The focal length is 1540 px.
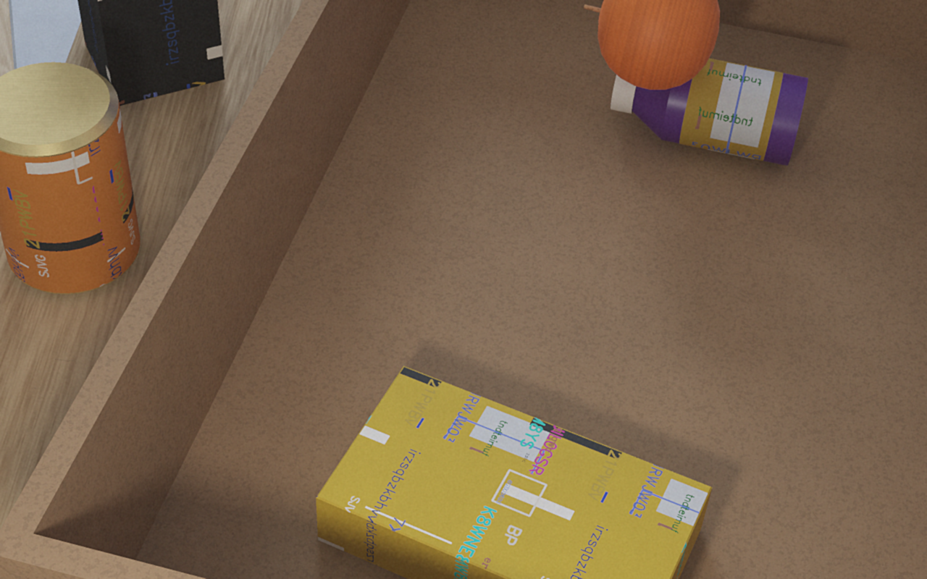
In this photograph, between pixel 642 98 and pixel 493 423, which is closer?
pixel 493 423

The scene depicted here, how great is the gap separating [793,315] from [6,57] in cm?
184.7

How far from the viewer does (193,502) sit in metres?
0.760

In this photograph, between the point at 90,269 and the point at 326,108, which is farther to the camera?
the point at 326,108

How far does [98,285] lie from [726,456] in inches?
13.88

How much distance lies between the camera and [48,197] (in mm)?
795

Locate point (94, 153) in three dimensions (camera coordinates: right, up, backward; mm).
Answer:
(-189, 70, -790)

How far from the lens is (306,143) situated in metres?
0.870

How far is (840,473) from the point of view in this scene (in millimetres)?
789

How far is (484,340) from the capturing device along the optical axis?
33.08 inches

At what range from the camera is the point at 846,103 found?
0.991 metres

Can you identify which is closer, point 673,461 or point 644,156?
point 673,461

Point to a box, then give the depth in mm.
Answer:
[500,495], 726 mm

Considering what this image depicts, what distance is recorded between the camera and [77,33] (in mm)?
1012

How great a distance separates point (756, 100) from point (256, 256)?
0.312 m

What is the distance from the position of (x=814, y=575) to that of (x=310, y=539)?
244 millimetres

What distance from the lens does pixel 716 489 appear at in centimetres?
77.8

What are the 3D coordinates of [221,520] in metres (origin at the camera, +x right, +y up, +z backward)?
(-0.118, -0.113, -0.753)
